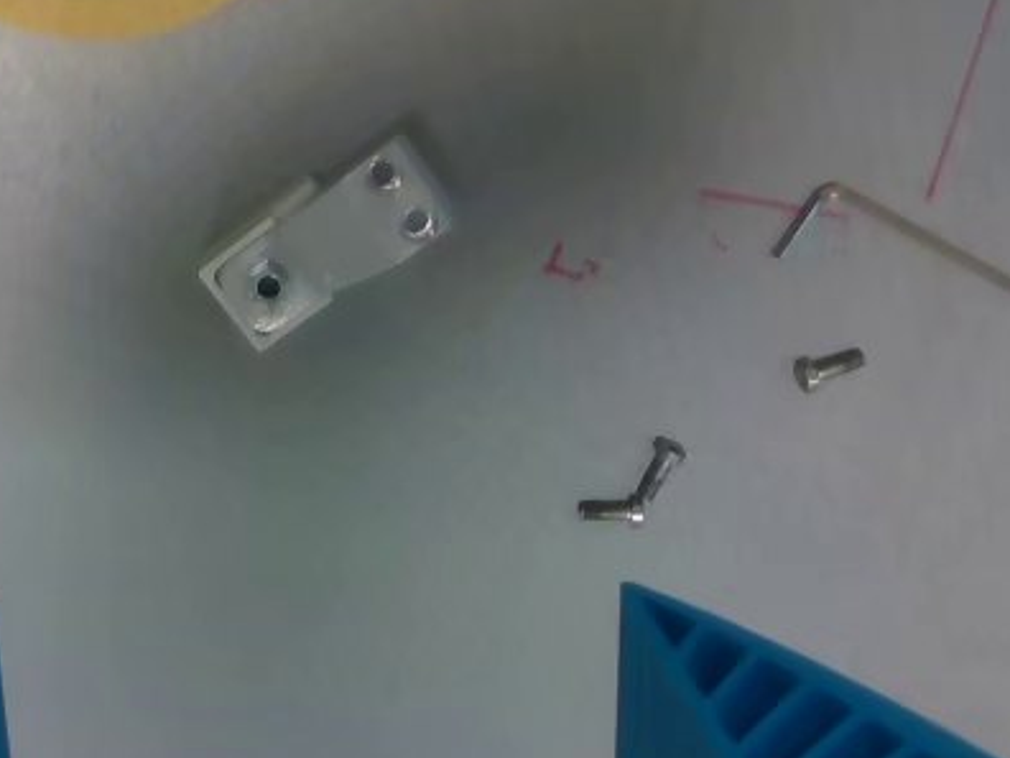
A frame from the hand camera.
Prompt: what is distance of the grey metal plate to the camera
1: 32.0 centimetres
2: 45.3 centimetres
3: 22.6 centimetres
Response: 1

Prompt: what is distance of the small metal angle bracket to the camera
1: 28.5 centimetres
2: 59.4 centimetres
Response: 1

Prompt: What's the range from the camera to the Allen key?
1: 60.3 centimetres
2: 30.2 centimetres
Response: 2

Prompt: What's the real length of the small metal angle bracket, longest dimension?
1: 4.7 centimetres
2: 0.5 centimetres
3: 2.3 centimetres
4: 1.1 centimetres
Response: 1

